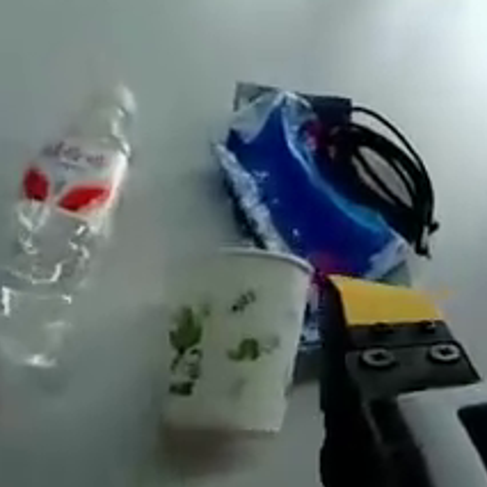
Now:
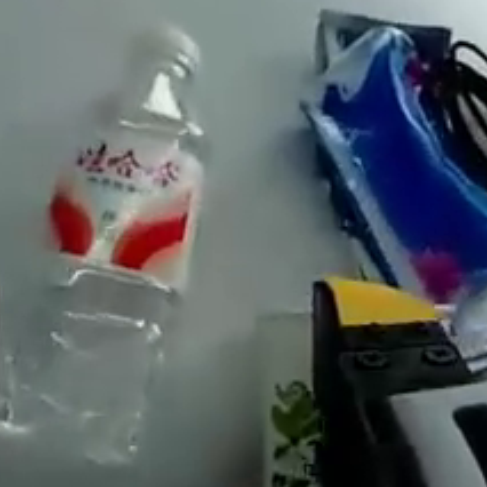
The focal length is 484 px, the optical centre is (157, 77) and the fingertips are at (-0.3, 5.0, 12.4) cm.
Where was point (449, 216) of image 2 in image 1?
[331, 228]
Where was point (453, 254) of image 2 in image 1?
[337, 260]
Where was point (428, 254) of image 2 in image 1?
[315, 259]
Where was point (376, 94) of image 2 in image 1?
[271, 139]
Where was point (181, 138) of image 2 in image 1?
[114, 141]
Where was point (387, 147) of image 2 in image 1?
[281, 179]
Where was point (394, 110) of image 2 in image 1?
[285, 151]
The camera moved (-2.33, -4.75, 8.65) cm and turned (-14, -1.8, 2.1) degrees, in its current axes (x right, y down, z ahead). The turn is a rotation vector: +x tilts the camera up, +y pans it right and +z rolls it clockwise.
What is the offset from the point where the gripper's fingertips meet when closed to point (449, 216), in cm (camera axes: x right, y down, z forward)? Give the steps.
In image 1: (331, 228)
Lens distortion: too large to triangulate
Depth by eye ~ 18.7 cm
Right of the camera ~ 13.4 cm
Down from the camera ~ 6.4 cm
From the fingertips = (right, down, depth) - fingertips = (13.4, 6.4, 18.7) - (-0.3, 5.0, 12.4) = (13.7, 1.4, 6.3) cm
Is that point where the fingertips would close? no
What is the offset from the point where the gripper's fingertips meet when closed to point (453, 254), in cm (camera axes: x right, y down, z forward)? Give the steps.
In image 1: (337, 260)
Lens distortion: too large to triangulate
Depth by eye ~ 18.3 cm
Right of the camera ~ 13.8 cm
Down from the camera ~ 8.3 cm
From the fingertips = (right, down, depth) - fingertips = (13.8, 8.3, 18.3) - (-0.3, 5.0, 12.4) = (14.1, 3.3, 5.9) cm
Is that point where the fingertips would close? no
